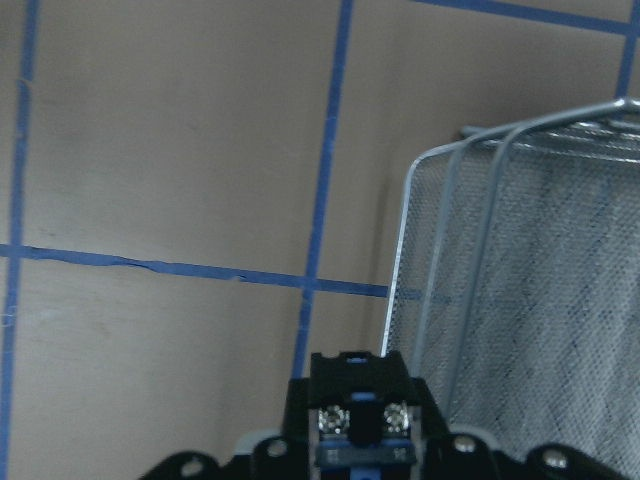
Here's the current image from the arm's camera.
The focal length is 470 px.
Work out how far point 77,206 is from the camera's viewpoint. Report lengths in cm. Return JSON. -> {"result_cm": 36.9}
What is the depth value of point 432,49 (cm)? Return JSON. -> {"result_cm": 36.8}
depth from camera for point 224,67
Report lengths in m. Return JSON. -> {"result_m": 0.362}
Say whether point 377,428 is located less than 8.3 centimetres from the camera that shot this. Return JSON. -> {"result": false}
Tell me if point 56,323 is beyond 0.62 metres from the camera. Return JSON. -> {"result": false}
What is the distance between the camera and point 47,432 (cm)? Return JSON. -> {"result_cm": 39.0}
